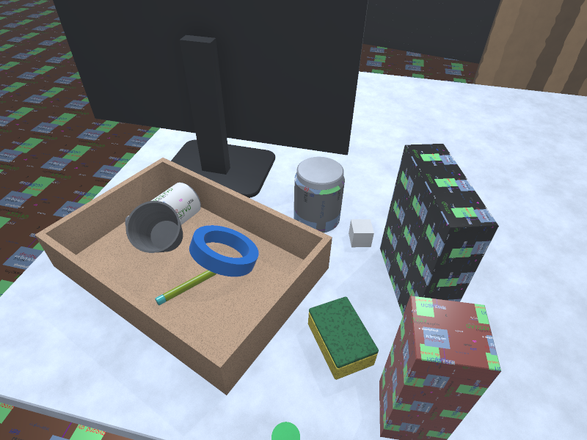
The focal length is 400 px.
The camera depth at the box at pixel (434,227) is 47.7 cm.
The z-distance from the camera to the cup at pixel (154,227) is 65.3 cm.
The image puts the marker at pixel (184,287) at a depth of 61.9 cm.
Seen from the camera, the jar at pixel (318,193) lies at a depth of 66.2 cm.
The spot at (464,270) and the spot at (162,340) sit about 40.5 cm from each other.
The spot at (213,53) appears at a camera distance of 67.7 cm.
